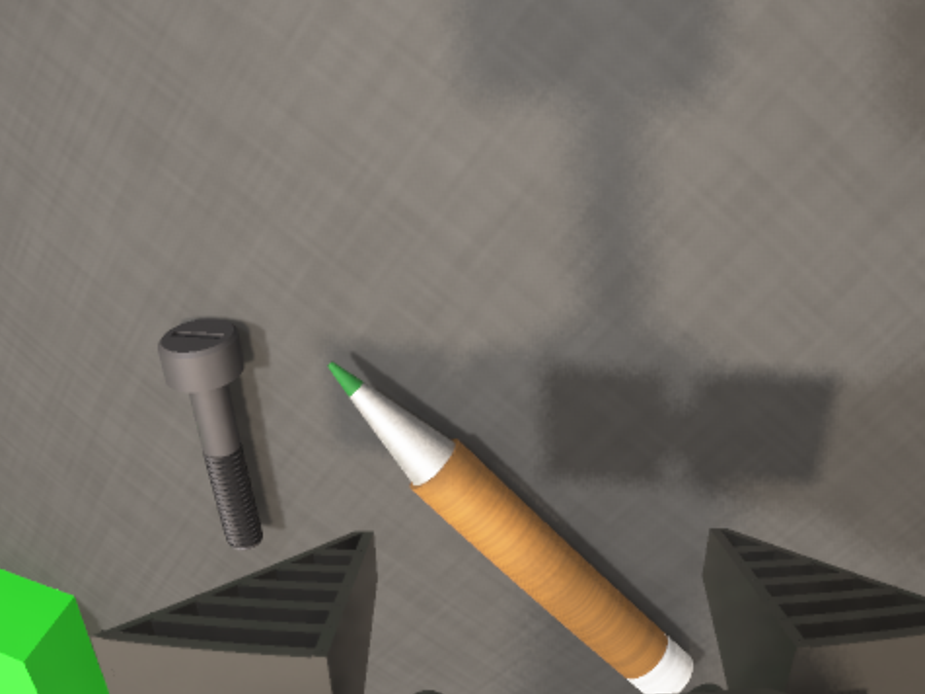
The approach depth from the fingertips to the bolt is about 2.7 in.
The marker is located 2.9 in from the end effector's fingertips.
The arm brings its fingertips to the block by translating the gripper 7.5 in to the left, 5.4 in down and 3.5 in forward.
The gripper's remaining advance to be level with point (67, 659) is 4.3 in.
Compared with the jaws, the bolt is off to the left.
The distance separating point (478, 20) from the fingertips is 4.5 in.
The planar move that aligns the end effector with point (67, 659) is 7.3 in to the left and 5.5 in down.
